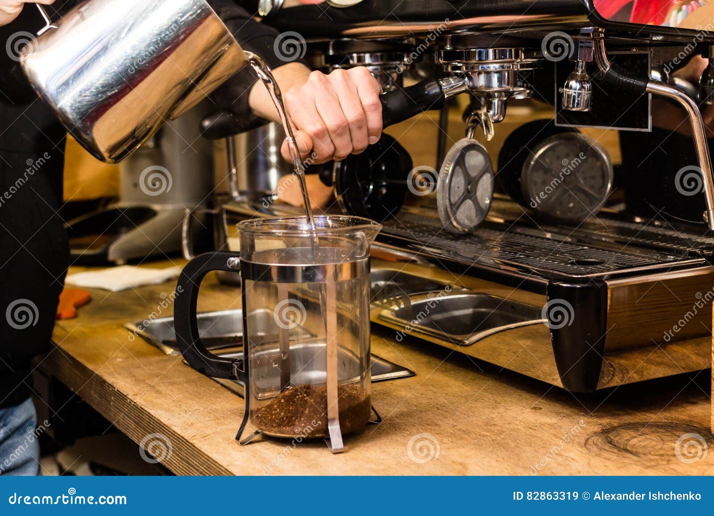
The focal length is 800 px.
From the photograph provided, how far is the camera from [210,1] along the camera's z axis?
1.05 metres

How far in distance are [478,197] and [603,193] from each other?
5.8 inches

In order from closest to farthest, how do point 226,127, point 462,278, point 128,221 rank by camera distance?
1. point 462,278
2. point 226,127
3. point 128,221

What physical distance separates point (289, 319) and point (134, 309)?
56cm

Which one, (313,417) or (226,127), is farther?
(226,127)

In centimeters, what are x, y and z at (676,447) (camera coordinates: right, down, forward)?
(27, 16, 67)

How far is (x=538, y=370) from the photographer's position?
29.8 inches

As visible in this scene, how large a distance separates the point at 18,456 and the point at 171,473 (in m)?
0.19

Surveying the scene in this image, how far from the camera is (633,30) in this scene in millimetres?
702

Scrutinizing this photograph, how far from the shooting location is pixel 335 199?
1.10m

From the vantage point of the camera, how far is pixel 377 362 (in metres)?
0.90

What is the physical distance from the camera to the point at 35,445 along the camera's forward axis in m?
0.93

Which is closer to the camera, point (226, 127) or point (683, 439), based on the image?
point (683, 439)

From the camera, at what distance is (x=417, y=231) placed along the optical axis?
3.25ft

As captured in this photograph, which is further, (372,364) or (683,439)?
(372,364)

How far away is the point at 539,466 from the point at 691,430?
0.16 m

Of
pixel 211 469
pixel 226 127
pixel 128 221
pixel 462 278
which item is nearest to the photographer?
pixel 211 469

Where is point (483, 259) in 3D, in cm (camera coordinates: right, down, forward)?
(13, 0, 82)

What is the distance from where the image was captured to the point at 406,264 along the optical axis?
0.90 m

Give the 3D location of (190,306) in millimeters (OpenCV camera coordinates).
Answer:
(-146, 42, 702)

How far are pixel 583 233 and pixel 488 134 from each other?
0.61ft

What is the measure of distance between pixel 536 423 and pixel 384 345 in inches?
11.0

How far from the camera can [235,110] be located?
978 millimetres
